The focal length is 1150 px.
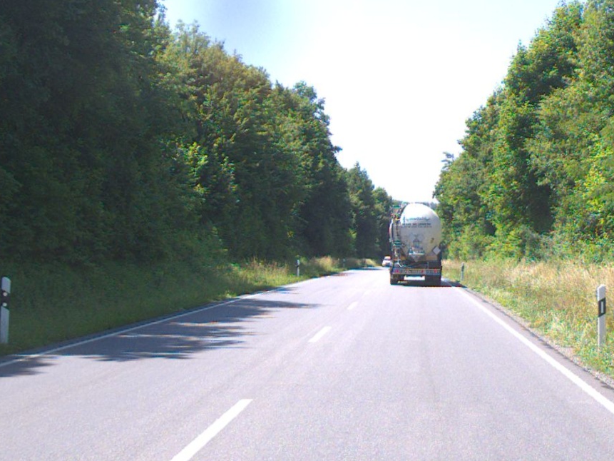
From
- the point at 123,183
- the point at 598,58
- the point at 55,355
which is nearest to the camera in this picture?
the point at 55,355

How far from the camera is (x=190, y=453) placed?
893 cm

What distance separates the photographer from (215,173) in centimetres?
6663

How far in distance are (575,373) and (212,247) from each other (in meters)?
47.9

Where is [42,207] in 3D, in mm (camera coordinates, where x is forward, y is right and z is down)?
(34157, -7502, -627)

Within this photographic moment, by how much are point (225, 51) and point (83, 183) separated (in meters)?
44.7

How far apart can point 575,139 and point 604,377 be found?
39779 mm

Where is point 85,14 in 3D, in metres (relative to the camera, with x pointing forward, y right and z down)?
(31.88, -5.89, -5.51)

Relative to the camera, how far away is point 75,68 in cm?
3350

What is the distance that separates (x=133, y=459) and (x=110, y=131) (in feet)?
116

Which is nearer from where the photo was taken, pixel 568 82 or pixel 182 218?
pixel 568 82

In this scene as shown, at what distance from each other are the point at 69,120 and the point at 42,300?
33.4 ft

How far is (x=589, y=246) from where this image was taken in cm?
4941

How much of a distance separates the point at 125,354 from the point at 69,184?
20.3 m

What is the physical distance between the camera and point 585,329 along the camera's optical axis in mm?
21961

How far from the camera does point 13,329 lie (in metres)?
22.5

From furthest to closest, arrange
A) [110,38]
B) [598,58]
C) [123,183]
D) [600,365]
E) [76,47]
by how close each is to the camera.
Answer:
[123,183], [598,58], [110,38], [76,47], [600,365]

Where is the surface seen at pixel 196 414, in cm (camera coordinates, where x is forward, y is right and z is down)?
(1121, -105, 168)

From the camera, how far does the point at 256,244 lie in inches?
3081

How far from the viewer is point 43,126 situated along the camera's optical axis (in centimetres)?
3446

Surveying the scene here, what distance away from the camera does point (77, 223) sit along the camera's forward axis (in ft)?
122

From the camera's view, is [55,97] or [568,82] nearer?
[55,97]

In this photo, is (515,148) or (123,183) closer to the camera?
(123,183)
